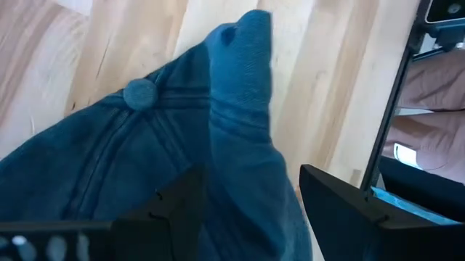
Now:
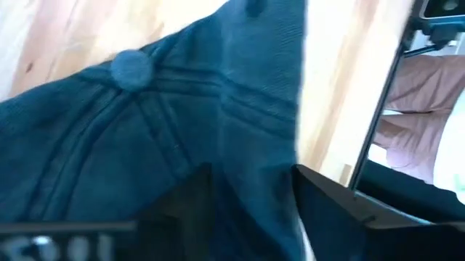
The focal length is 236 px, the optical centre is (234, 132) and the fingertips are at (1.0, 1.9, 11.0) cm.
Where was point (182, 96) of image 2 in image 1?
[182, 110]
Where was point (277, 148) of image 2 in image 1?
[254, 151]
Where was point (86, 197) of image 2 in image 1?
[111, 194]
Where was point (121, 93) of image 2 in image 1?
[133, 112]
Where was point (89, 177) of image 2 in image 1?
[112, 179]
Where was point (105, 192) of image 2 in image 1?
[125, 190]
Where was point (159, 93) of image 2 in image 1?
[164, 109]
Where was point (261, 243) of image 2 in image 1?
[254, 239]
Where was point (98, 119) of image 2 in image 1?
[117, 134]
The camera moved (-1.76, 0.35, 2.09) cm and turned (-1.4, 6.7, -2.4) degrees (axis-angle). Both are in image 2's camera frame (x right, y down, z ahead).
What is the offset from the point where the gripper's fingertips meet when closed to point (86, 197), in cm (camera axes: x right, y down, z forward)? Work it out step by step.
Match in image 1: (111, 194)
Lens distortion: small, but there's too little parallax to triangulate reliably
Depth ≈ 9.3 cm
Right of the camera = (x - centre x) * depth / focal length = (86 - 234) * 9.3 / 236 = -5.8 cm
Down from the camera = (y - centre y) * depth / focal length = (197 - 132) * 9.3 / 236 = 2.6 cm
Offset = (right, down, depth) - fingertips = (-5.8, 2.6, 9.3) - (1.0, 1.9, 11.0) = (-6.8, 0.7, -1.7) cm
Is that point where the fingertips would close? no
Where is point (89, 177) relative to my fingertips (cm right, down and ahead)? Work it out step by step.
Match in image 1: (112, 179)
Lens distortion: small, but there's too little parallax to triangulate reliably
Depth ≈ 9.3 cm
Right of the camera = (x - centre x) * depth / focal length = (89 - 234) * 9.3 / 236 = -5.7 cm
Down from the camera = (y - centre y) * depth / focal length = (177 - 132) * 9.3 / 236 = 1.8 cm
Offset = (right, down, depth) - fingertips = (-5.7, 1.8, 9.3) - (1.0, 1.9, 11.0) = (-6.7, -0.1, -1.7) cm
Is that point where the fingertips would close? no
